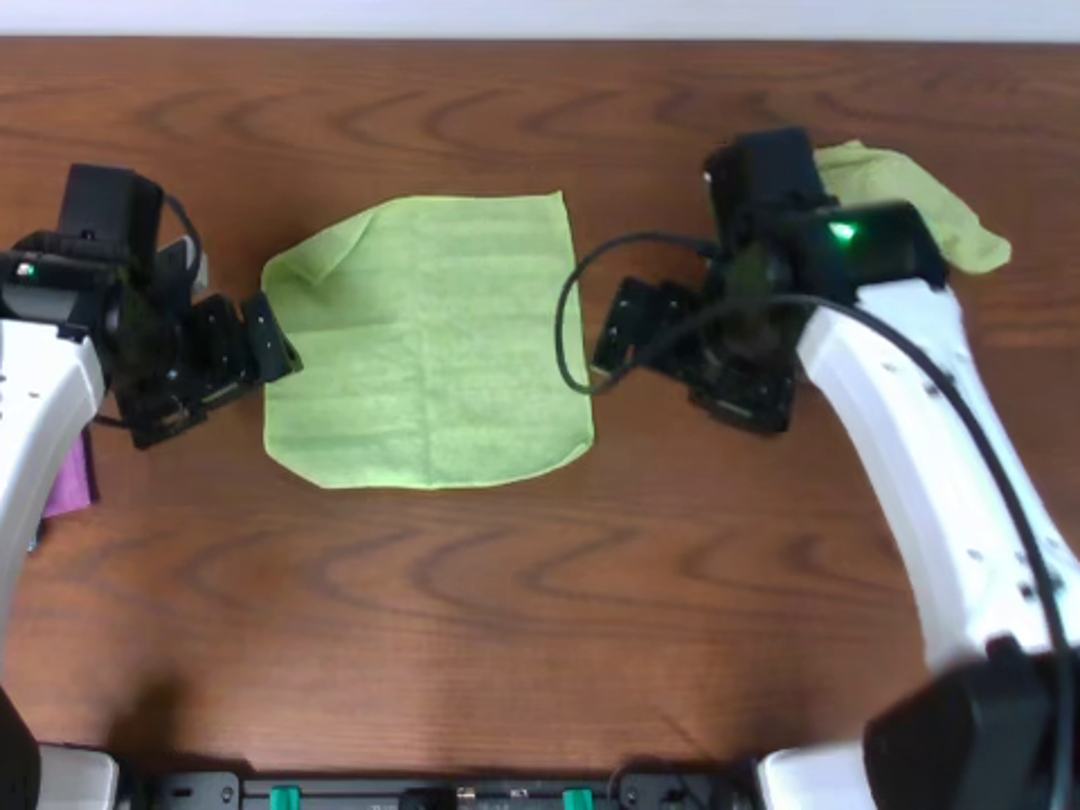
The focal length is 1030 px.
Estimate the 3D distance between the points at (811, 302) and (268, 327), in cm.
35.8
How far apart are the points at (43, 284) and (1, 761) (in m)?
0.239
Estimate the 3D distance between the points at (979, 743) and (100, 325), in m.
0.445
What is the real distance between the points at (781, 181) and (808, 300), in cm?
10.5
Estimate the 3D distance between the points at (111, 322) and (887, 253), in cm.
39.9
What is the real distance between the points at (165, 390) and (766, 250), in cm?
38.2
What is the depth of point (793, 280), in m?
0.519
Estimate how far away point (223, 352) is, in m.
0.698
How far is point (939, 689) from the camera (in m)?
0.419
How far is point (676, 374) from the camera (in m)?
0.675
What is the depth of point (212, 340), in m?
0.704
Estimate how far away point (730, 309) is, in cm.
62.0
